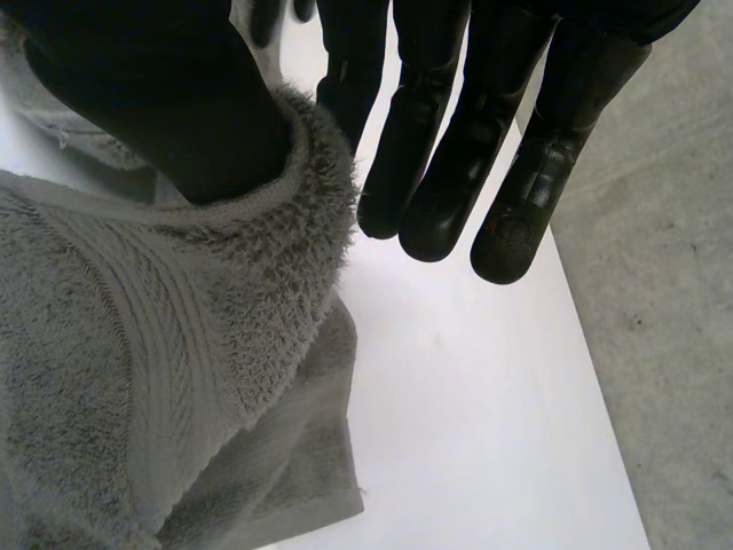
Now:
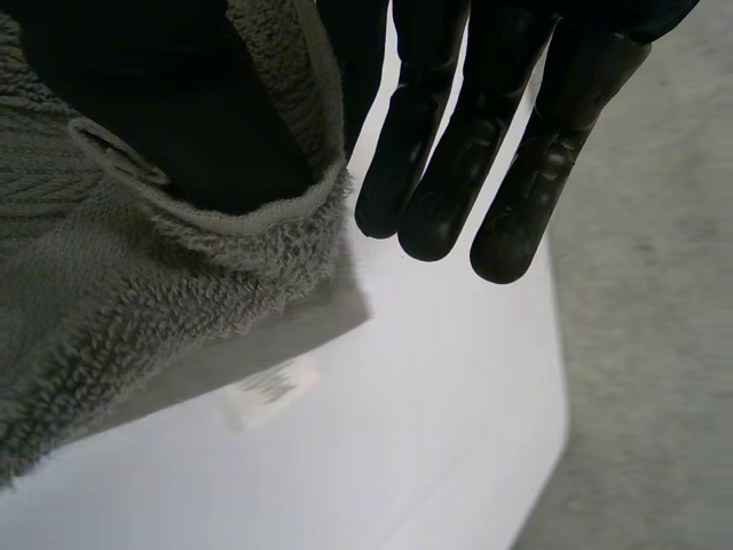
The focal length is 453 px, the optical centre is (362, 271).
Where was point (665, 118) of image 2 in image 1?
[708, 359]
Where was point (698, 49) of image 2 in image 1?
[720, 306]
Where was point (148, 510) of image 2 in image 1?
out of view
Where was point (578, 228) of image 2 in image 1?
[651, 451]
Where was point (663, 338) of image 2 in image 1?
out of view
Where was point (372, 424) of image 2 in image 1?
out of view
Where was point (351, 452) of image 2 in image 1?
out of view
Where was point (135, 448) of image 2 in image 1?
out of view
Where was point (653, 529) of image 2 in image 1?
out of view
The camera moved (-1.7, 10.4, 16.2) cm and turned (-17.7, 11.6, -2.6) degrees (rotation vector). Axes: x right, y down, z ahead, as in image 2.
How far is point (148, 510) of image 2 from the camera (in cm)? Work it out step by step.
In image 1: out of view, so can't triangulate
Estimated depth ≈ 15.5 cm
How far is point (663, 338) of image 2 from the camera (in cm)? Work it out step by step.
In image 1: out of view, so can't triangulate
Estimated depth ≈ 51.3 cm
